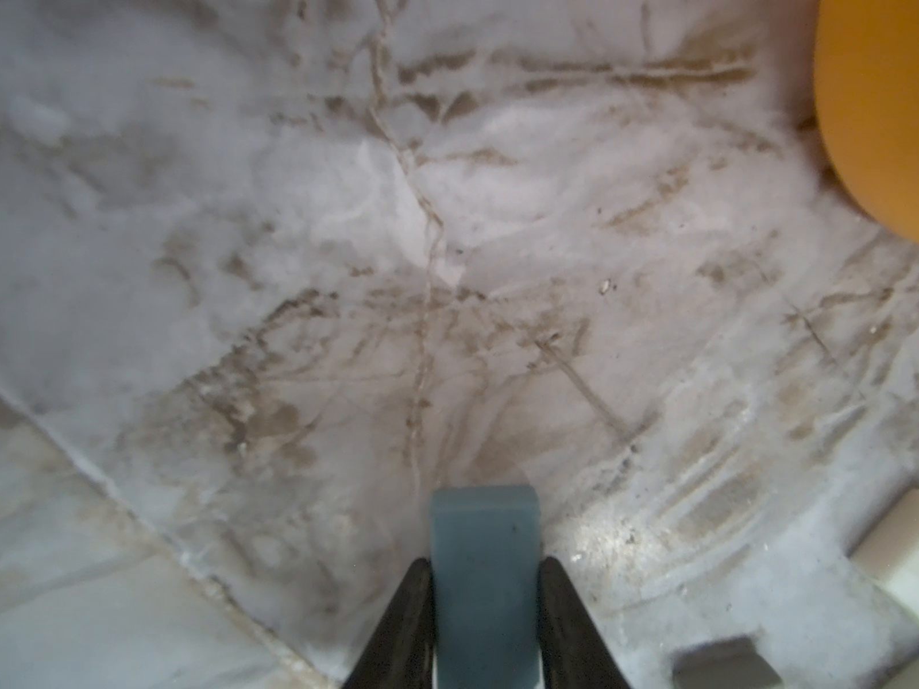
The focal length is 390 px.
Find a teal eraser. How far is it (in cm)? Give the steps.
Position in the image: (484, 539)
Edge pixels: (433, 588), (537, 587)
Size in the image = √((537 − 433)² + (588 − 587)²) = 104 px
Real size ≈ 2.3 cm
Distance from the camera = focal length × real size / size in the image = 390 × 2.3 / 104 = 8.6 cm
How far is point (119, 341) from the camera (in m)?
0.084
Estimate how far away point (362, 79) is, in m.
0.080
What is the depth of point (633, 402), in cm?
9.3
